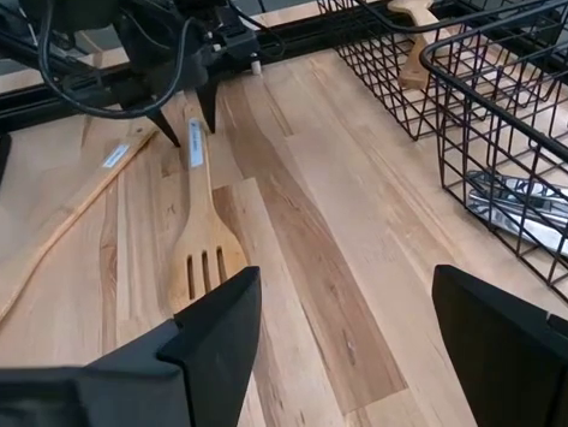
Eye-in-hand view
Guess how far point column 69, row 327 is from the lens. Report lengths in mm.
300 millimeters
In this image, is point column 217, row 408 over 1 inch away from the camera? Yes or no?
yes
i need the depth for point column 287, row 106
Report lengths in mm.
460 millimeters
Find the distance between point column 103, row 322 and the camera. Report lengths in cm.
29.8 centimeters
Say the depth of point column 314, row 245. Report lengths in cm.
31.4 centimeters
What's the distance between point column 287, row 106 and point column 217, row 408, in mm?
420 millimeters
